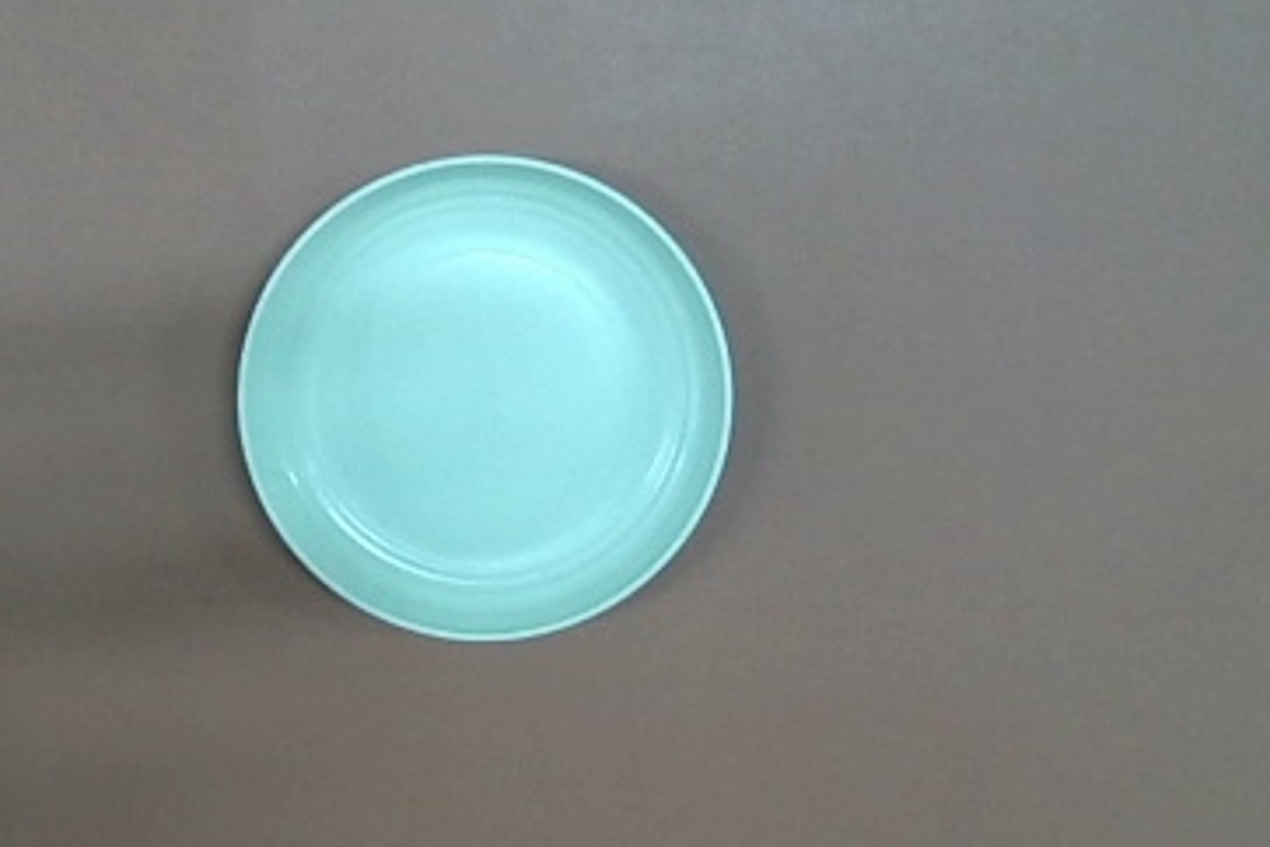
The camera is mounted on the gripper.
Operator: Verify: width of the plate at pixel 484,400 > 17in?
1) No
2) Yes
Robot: 1)
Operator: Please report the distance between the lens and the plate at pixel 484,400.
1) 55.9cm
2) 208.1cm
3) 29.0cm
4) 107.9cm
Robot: 1)
